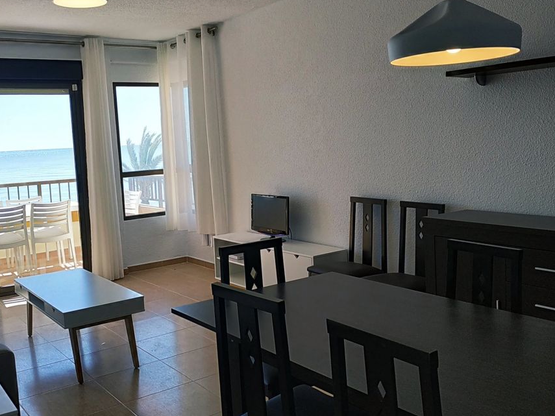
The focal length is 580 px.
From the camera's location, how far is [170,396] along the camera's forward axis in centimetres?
333

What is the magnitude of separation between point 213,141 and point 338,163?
169cm

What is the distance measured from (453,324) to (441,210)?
71.7 inches

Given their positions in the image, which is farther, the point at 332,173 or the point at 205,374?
the point at 332,173

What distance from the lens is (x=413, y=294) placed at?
2428 millimetres

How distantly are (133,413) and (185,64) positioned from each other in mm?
3851

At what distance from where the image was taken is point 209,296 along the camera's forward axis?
204 inches

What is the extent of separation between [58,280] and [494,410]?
361 centimetres

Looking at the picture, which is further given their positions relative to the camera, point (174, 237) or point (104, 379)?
point (174, 237)

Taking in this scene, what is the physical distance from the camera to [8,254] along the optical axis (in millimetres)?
5699

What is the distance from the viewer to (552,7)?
3175mm

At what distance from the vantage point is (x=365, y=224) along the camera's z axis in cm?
434

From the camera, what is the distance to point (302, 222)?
16.6 ft

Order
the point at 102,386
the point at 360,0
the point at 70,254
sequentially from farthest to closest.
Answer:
the point at 70,254 > the point at 360,0 > the point at 102,386

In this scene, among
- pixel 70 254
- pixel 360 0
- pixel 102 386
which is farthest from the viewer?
pixel 70 254

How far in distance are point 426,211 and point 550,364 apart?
2.23 metres

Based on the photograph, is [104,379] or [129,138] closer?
[104,379]

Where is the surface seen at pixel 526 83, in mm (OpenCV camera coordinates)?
(1417, -713, 3351)

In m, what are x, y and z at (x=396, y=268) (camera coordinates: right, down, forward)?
(0.85, 0.43, 4.20)

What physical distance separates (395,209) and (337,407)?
2.81 m

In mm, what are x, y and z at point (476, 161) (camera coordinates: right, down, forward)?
(1238, -288, 3652)

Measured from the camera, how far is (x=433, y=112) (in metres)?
3.85

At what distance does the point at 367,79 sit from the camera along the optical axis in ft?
13.9
